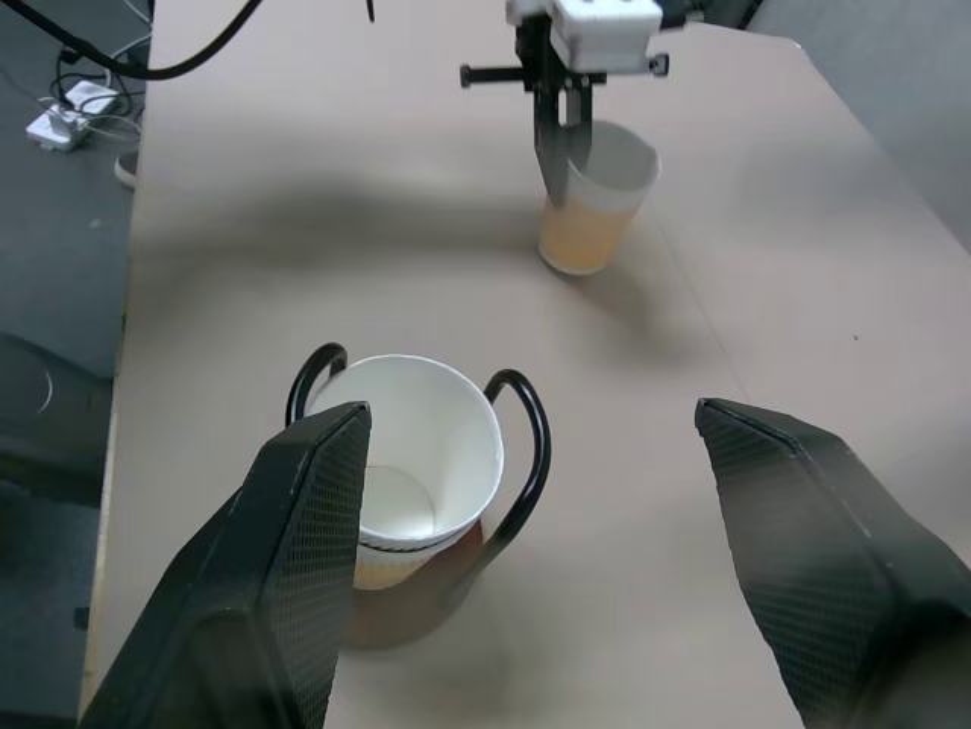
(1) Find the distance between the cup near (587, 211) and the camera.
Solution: 37.7 cm.
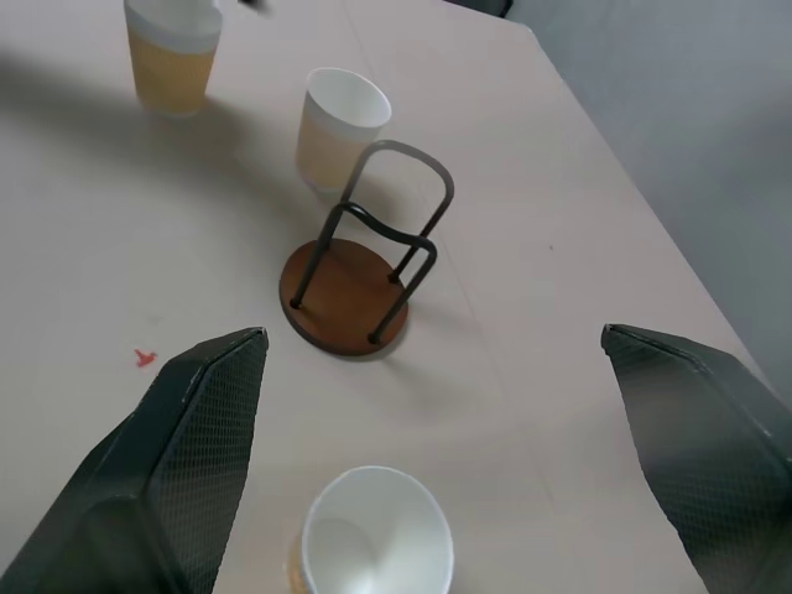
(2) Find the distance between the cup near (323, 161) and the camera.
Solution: 40.9 cm.
